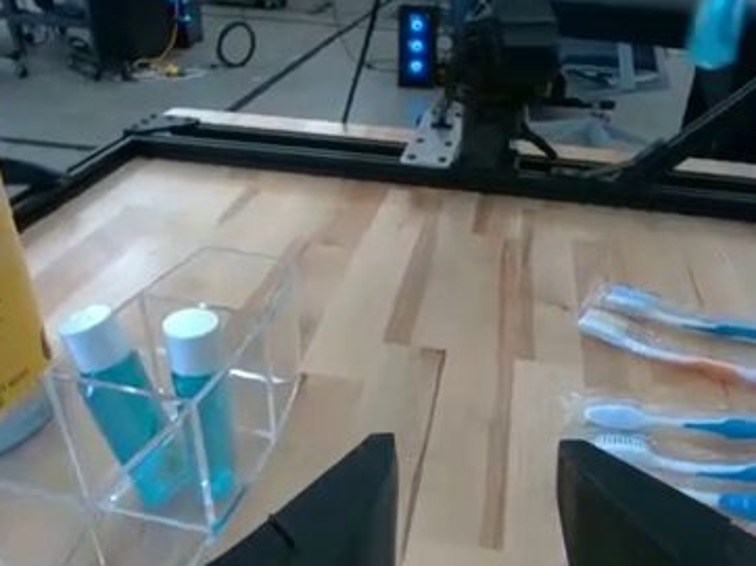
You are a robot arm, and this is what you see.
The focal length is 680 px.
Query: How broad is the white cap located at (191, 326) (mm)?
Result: 22 mm
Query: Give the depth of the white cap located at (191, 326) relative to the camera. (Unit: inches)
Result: 11.4 in
